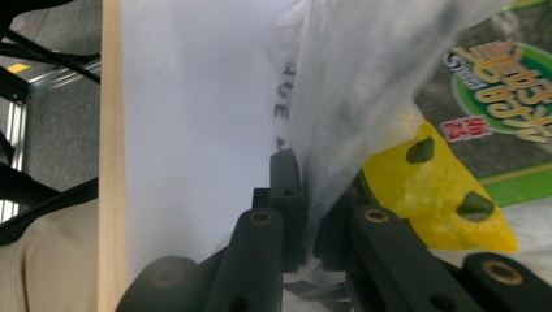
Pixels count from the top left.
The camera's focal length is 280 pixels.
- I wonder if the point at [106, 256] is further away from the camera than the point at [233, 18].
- no
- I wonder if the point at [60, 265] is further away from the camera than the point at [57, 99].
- no
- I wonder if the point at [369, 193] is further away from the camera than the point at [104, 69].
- no
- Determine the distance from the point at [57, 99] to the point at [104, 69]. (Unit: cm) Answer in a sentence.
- Between the point at [57, 99] and the point at [104, 69], the distance is 122.4 cm.
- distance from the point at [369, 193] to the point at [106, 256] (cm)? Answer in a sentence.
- The Euclidean distance from the point at [369, 193] to the point at [106, 256] measures 16.7 cm.
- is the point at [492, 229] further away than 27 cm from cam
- no
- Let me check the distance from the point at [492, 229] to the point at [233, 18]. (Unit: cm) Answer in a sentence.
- The direct distance between the point at [492, 229] and the point at [233, 18] works out to 20.0 cm.
